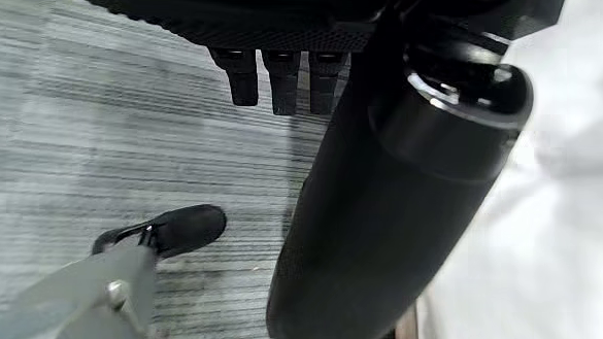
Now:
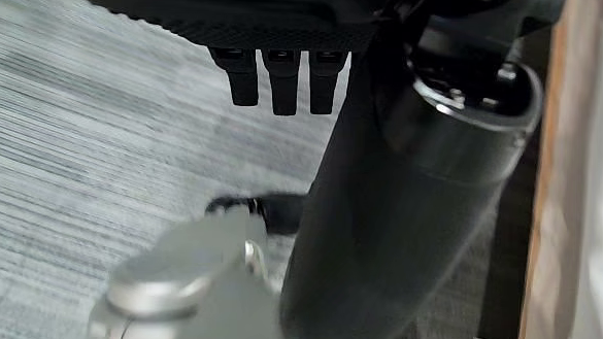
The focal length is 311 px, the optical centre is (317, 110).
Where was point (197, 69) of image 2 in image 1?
[46, 103]
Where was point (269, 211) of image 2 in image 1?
[168, 232]
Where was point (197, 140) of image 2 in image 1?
[64, 180]
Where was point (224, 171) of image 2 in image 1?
[105, 205]
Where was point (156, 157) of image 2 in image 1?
[15, 210]
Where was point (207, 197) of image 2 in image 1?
[91, 237]
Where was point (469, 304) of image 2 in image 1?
hidden
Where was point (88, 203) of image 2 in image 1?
out of view
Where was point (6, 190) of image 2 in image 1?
out of view
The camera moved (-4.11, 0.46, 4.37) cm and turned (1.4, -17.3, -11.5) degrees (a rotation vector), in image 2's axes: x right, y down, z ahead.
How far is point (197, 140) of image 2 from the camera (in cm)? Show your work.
Match in image 1: (64, 180)
Lens distortion: small
With the camera's turn undone = (64, 180) rotated by (-1.4, 17.3, 11.5) degrees = (184, 141)
Parallax in x = 184 − 197 = -13 px
Pixels from centre = 184 − 317 = -133 px
Depth = (focal length × move right − pixels from centre × move ahead) / parallax = (311 × (-4.11) − (-133) × 4.37) / (-13) = (-1278.21 − (-581.21)) / (-13) = -697 / (-13) = 53.6 cm
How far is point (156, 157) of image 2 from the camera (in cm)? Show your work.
Match in image 1: (15, 210)
Lens distortion: small
With the camera's turn undone = (15, 210) rotated by (-1.4, 17.3, 11.5) degrees = (147, 155)
Parallax in x = 147 − 156 = -9 px, too small to triangulate
Depth ≈ 51.9 cm
